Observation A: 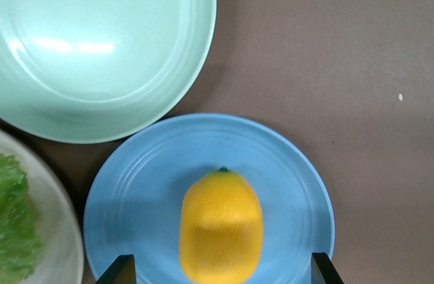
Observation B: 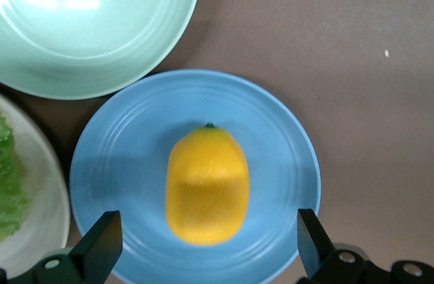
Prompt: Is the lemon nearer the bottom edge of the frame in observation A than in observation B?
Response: yes

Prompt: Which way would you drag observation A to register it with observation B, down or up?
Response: up

